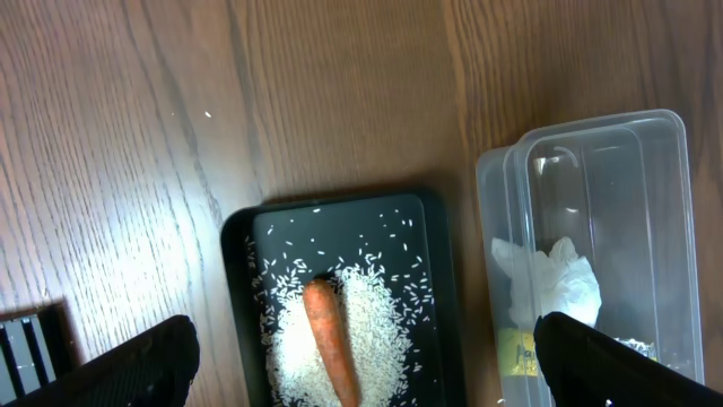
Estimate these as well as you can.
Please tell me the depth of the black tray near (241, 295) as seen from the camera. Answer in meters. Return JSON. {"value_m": 0.325}
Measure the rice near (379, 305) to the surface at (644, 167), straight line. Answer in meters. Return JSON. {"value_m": 0.256}
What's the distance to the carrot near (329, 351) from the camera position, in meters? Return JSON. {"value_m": 0.323}
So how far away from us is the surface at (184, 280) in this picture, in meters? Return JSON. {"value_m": 0.329}
